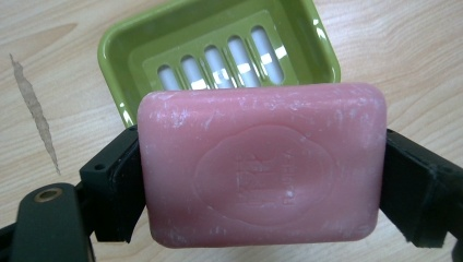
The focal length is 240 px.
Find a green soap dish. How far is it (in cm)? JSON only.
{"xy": [128, 40], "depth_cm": 14.3}
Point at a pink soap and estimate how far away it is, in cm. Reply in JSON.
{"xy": [262, 166], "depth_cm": 7.3}
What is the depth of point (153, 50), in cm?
15.8
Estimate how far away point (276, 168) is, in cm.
7.3
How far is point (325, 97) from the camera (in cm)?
7.0
